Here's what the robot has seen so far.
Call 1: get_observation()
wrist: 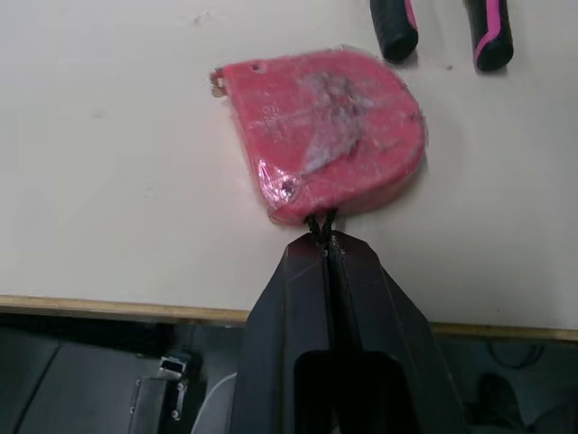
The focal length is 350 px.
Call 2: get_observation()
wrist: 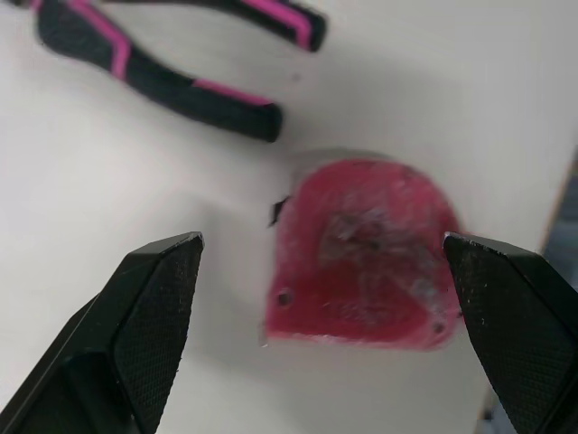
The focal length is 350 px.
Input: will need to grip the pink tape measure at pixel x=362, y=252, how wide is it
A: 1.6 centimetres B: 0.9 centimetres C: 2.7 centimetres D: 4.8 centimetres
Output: D
